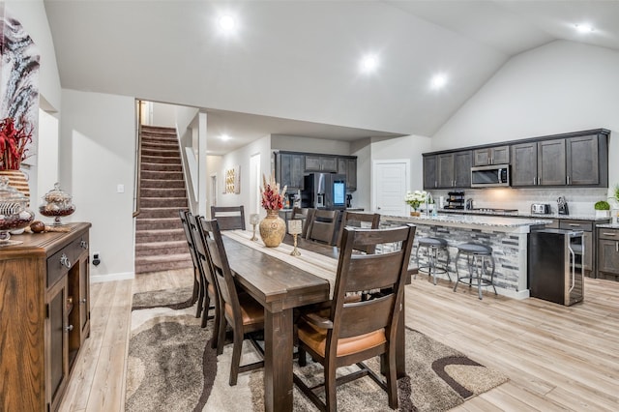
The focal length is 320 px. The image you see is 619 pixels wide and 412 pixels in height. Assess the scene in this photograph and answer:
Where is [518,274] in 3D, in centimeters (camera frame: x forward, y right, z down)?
(362, 234, 76)

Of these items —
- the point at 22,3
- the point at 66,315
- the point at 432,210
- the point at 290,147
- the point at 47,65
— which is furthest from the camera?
the point at 290,147

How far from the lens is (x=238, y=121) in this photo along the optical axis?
19.0 ft

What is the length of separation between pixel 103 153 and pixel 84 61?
1118 millimetres

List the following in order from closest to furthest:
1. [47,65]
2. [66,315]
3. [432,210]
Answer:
[66,315] → [47,65] → [432,210]

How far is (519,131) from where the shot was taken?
5.95 meters

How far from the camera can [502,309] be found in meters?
3.27

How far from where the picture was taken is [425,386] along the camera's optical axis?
1.92 m

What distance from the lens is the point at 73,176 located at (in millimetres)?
4129

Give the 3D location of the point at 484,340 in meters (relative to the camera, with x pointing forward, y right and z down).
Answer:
(2.56, 1.38, 1.07)

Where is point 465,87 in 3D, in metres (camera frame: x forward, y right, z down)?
(6.38, 3.08, -2.34)

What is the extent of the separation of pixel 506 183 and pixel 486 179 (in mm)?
388

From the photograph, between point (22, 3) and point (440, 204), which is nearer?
point (22, 3)

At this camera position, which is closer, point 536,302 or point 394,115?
point 536,302

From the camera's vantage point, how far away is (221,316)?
223 cm

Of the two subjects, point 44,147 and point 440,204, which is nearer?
point 44,147

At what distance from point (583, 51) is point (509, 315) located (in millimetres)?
4749

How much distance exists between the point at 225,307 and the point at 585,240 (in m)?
5.17

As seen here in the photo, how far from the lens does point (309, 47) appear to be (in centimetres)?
448

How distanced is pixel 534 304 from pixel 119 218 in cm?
515

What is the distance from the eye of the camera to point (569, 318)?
304 centimetres

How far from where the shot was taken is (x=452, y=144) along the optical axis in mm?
7004

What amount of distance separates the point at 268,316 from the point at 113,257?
376cm
